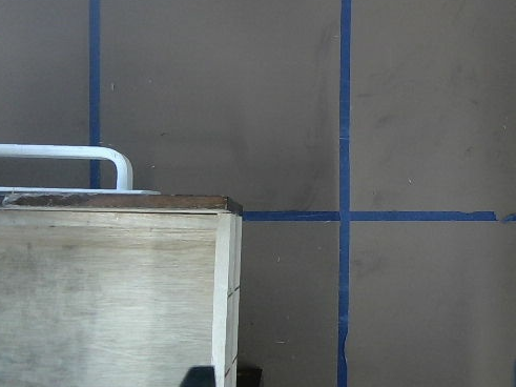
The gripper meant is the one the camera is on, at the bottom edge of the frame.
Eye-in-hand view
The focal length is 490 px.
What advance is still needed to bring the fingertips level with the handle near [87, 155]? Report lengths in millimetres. approximately 197 mm
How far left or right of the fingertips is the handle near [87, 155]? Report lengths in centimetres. 18.2 cm to the left
